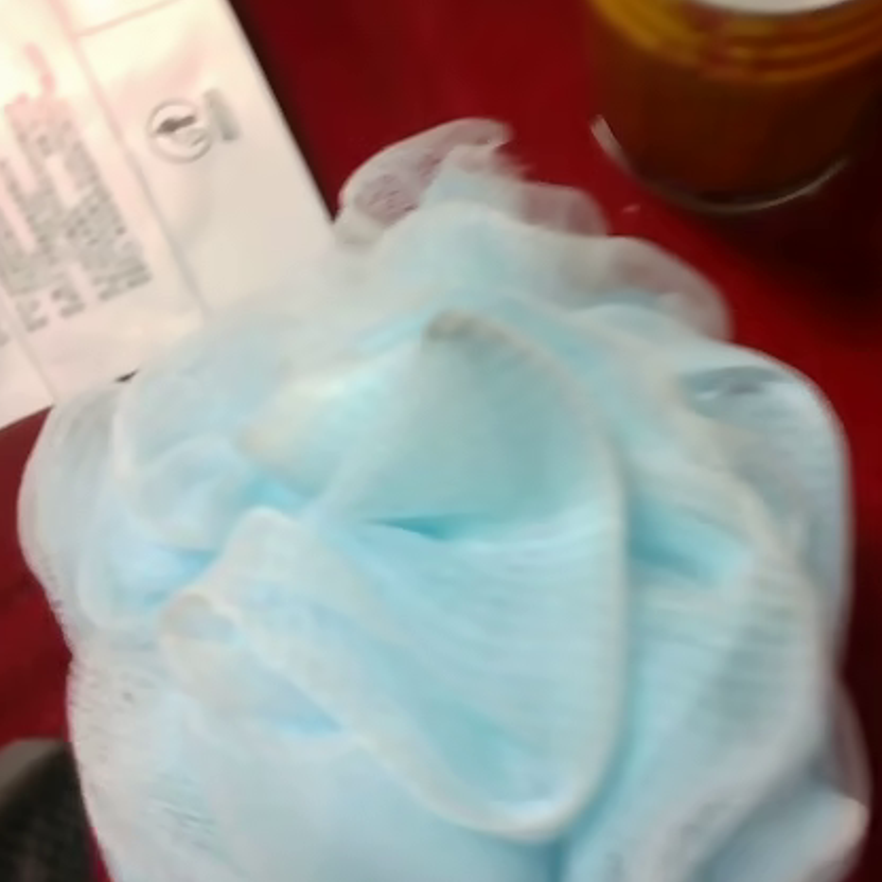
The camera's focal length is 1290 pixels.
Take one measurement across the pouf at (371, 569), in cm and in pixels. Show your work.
Real size ≈ 12.7 cm
Edges: (47, 591), (849, 539)
Apparent size = √((849 - 47)² + (591 - 539)²) = 804 px
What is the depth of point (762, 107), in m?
0.220
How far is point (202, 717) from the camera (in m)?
0.169
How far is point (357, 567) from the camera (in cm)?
16.4
